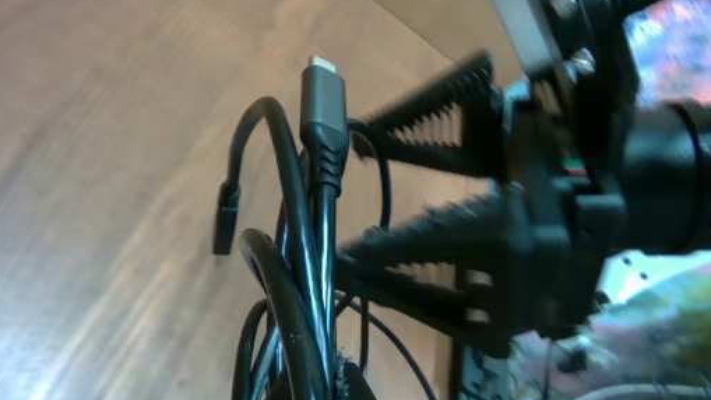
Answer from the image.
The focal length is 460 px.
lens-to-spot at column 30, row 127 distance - 38.0 cm
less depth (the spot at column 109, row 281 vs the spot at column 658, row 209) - The spot at column 658, row 209
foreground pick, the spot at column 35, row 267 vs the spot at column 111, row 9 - The spot at column 35, row 267
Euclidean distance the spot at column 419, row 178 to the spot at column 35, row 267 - 48.2 cm
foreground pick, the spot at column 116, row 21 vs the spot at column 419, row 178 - The spot at column 116, row 21
